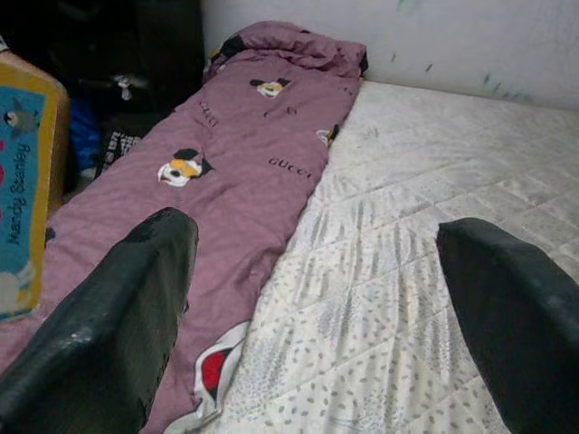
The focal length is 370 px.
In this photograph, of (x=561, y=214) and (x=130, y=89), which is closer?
(x=561, y=214)

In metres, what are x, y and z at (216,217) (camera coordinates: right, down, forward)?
(-0.128, 0.008, 0.643)

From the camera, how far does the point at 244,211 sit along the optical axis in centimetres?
66.0

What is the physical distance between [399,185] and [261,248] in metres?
0.363

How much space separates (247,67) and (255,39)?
0.119m

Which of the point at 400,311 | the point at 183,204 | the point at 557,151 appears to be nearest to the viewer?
the point at 400,311

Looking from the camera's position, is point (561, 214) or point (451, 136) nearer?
point (561, 214)

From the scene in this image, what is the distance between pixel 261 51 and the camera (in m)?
1.235

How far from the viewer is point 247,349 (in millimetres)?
478

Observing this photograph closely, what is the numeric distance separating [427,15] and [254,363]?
1.148m

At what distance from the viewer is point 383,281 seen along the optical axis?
0.577 m

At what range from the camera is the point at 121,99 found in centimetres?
114.7

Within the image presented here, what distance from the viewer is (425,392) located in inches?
17.57

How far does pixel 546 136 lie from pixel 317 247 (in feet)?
2.698

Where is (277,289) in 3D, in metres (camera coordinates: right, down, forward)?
(-0.019, 0.116, 0.553)

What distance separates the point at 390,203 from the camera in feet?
2.412

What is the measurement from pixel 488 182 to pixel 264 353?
0.640 m

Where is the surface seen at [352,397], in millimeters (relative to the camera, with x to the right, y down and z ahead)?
(74, 220, 437)

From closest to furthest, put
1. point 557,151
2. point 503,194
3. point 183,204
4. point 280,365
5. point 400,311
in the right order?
point 280,365 → point 400,311 → point 183,204 → point 503,194 → point 557,151

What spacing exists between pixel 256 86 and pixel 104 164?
0.523 metres

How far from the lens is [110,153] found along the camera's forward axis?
1120mm

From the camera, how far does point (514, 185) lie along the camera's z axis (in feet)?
2.670

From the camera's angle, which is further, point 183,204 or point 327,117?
point 327,117
